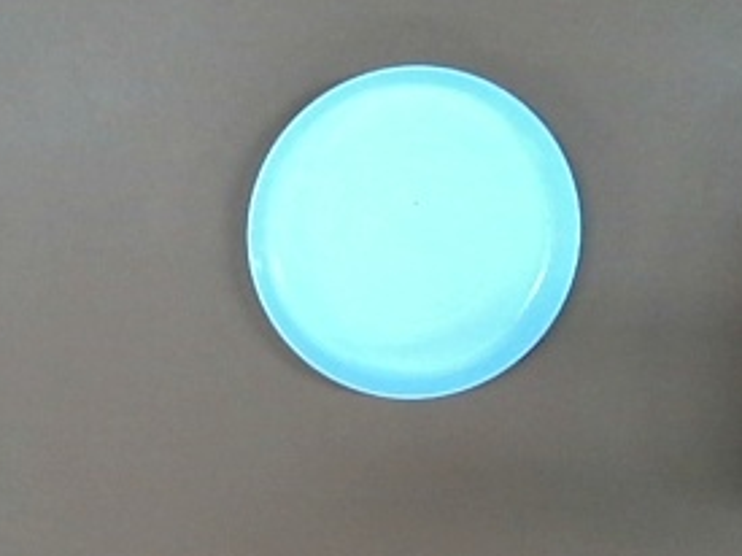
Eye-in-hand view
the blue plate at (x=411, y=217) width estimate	18.4 centimeters
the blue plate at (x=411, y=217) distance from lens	59.3 centimeters
